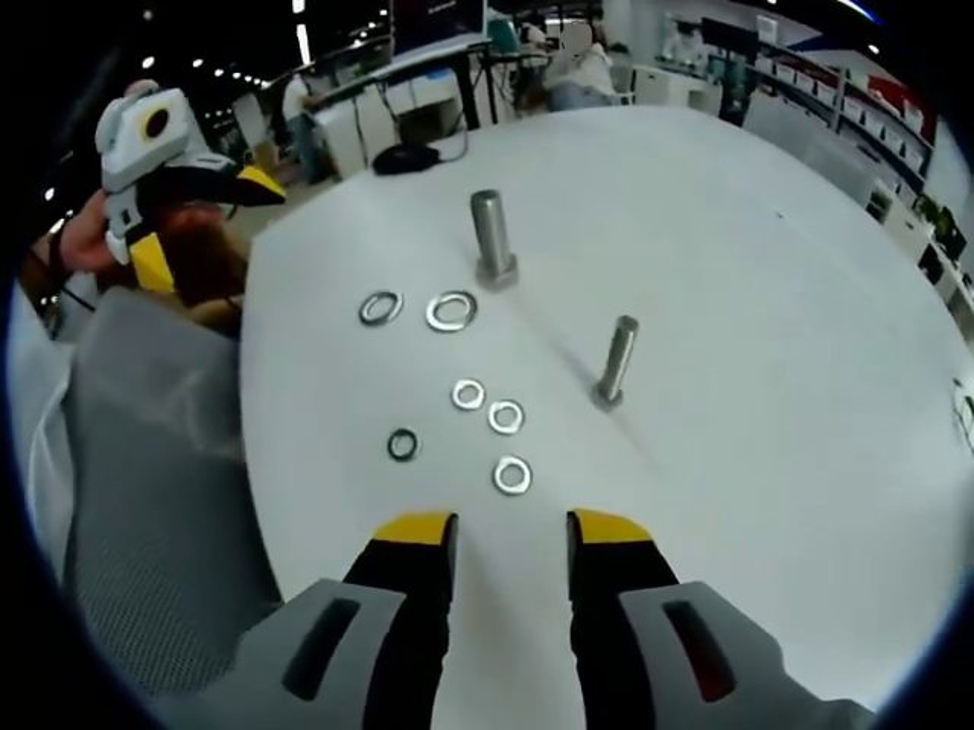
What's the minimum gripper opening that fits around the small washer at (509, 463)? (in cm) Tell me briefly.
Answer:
The true width of the small washer at (509, 463) is 1.8cm.
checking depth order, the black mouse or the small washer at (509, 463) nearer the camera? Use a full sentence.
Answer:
From the camera's viewpoint, the closer of the black mouse and the small washer at (509, 463) is the small washer.
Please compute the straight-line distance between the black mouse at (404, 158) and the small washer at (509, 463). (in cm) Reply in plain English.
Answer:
Straight-line distance, the black mouse at (404, 158) to the small washer at (509, 463): 42.8cm.
